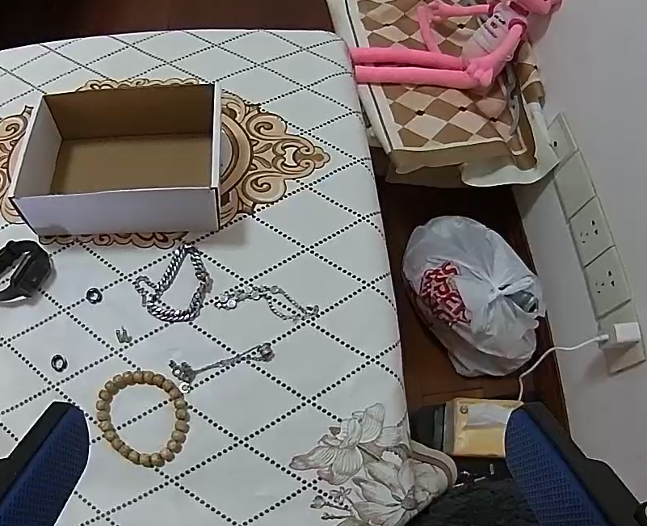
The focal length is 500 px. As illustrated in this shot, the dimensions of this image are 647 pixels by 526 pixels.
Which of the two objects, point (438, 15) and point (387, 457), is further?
point (438, 15)

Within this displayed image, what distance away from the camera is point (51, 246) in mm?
410

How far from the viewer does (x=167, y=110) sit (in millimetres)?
449

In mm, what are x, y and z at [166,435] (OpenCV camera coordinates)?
(-121, 135, 358)

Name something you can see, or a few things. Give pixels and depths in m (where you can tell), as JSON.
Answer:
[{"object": "empty open cardboard box", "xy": [123, 157], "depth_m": 0.459}, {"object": "pink plush toy", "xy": [471, 39]}, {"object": "plastic bag", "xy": [471, 293], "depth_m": 0.740}, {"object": "wooden bead bracelet", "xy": [141, 416]}, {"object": "thin silver chain", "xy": [224, 358]}, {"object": "black wristband", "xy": [14, 271], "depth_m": 0.365}]

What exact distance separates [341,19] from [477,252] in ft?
1.767

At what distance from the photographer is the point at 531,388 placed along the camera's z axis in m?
0.848

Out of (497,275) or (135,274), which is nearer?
(135,274)

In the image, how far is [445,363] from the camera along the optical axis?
0.861m

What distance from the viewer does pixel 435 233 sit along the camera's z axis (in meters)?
0.884

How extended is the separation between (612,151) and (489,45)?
298mm

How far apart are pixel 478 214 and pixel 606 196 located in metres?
0.325

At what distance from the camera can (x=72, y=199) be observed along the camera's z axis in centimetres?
36.4

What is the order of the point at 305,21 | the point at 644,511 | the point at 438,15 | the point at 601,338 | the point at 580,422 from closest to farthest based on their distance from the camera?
1. the point at 644,511
2. the point at 601,338
3. the point at 580,422
4. the point at 438,15
5. the point at 305,21

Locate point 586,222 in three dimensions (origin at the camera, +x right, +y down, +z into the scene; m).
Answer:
(0.429, -0.065, 0.729)

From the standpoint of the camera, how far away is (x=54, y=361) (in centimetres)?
36.5

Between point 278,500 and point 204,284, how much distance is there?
18.9cm

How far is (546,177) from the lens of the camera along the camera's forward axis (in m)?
0.838
